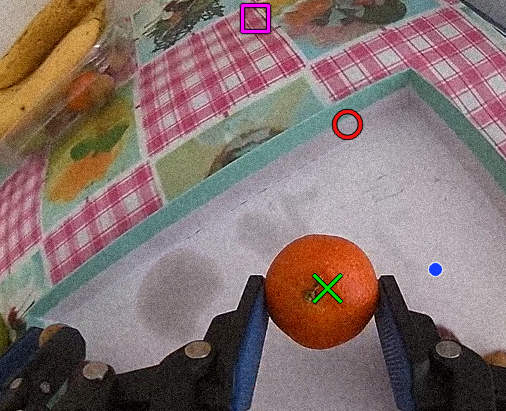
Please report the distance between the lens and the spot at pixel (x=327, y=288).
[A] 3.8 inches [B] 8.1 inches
[A] 3.8 inches
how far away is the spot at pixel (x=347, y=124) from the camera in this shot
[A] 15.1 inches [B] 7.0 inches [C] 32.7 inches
[B] 7.0 inches
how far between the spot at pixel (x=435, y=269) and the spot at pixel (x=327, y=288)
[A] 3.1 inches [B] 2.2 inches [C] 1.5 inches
[A] 3.1 inches
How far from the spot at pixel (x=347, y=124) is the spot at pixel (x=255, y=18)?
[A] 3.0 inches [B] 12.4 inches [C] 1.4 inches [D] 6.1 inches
[D] 6.1 inches
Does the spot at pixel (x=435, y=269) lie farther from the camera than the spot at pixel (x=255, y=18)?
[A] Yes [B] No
[B] No
